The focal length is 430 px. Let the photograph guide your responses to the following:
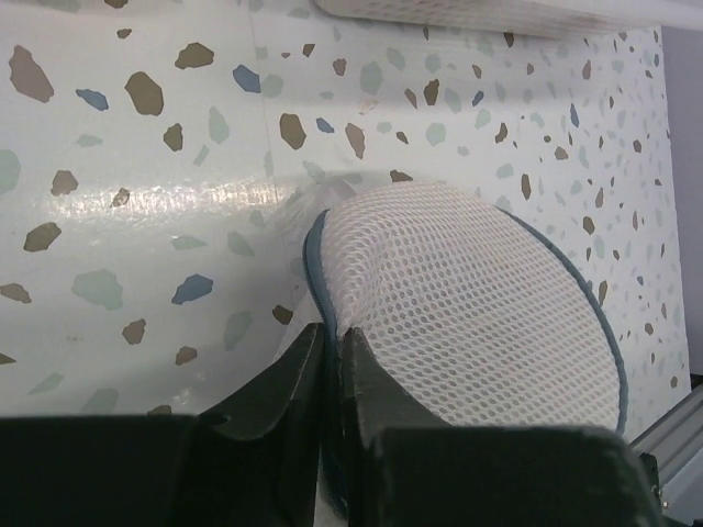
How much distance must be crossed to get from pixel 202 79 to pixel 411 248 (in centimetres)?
12.6

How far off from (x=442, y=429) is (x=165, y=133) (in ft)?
0.65

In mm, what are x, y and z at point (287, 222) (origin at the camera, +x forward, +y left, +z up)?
(224, 37, 23)

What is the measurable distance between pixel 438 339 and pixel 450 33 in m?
0.23

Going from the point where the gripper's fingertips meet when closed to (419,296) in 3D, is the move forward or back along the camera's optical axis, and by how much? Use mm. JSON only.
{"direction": "forward", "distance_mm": 35}

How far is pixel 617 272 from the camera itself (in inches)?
16.67

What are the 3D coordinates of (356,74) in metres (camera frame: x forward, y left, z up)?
(0.250, 0.001, 0.113)

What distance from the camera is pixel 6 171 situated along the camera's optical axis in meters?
0.16

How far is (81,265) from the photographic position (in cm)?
17.3

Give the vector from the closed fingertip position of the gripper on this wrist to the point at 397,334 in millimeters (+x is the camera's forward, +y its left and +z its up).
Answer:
(22, -23, -2)

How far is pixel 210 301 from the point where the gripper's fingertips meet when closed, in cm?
8.2

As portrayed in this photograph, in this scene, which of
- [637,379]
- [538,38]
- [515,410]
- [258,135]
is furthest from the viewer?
[637,379]

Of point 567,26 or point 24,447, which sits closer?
point 24,447

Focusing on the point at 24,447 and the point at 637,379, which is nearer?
the point at 24,447

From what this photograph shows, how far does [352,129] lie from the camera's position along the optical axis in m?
0.25

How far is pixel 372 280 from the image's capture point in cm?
16.8

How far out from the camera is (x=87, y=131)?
0.572 ft

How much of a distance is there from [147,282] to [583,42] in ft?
1.39

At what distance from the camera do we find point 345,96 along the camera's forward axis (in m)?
0.24

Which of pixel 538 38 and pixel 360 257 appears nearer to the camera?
pixel 360 257

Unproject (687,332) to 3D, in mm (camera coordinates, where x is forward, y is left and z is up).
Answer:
(546, -424, -84)

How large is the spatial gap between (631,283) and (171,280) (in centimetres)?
44.1

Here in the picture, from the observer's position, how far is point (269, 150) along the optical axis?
21.9cm

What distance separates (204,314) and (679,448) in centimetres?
56.2

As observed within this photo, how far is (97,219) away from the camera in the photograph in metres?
0.18

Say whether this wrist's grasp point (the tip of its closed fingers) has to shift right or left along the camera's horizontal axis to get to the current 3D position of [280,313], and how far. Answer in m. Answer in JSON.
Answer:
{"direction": "left", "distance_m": 0.032}

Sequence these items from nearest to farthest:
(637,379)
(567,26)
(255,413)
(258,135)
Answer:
(255,413) → (258,135) → (567,26) → (637,379)
